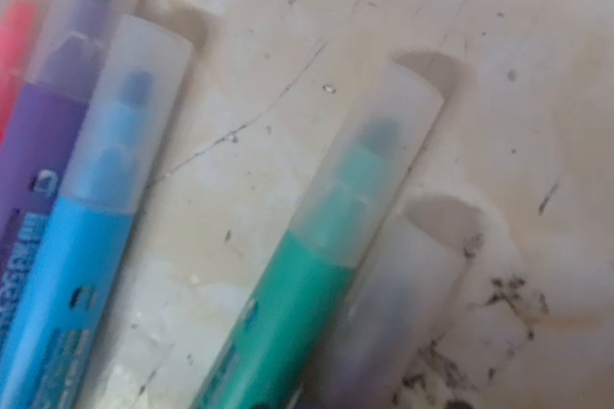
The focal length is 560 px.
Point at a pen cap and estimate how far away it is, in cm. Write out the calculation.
Location: (348, 199)
Opposite edges: (318, 254), (414, 72)
Span in pixels = sqrt((414 - 318)^2 + (254 - 72)^2) = 206 px
Physical span: about 3.9 cm
Distance from the camera = focal length * physical span / span in pixels = 560 * 3.9 / 206 = 10.6 cm
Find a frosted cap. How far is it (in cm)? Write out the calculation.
Location: (147, 59)
Opposite edges: (89, 104), (164, 130)
Span in pixels = sqrt((164 - 89)^2 + (130 - 104)^2) = 79 px
Physical span: about 1.5 cm
Distance from the camera = focal length * physical span / span in pixels = 560 * 1.5 / 79 = 10.6 cm
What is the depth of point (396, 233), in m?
0.114
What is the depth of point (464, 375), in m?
0.110
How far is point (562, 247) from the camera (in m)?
0.111
